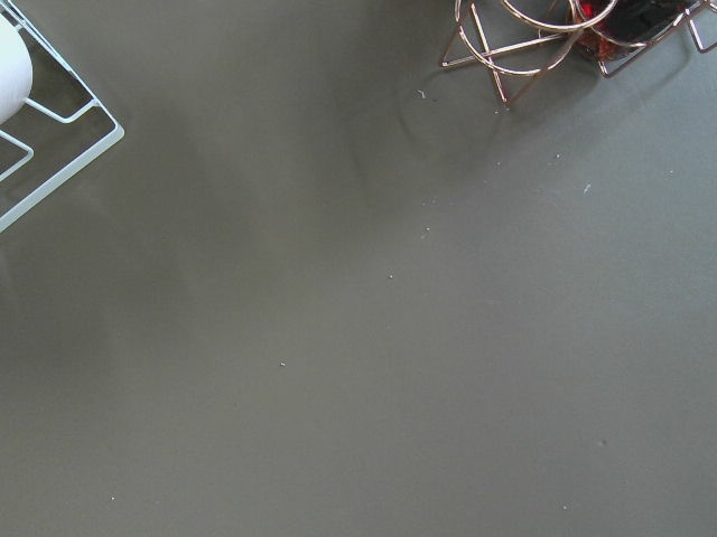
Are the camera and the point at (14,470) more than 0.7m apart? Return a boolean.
False
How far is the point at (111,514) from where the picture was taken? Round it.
0.37m
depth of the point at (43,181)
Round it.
0.38m
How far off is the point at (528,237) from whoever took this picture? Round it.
0.41m
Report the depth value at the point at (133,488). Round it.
0.37m
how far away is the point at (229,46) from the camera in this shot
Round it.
0.40m
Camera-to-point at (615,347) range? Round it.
0.41m
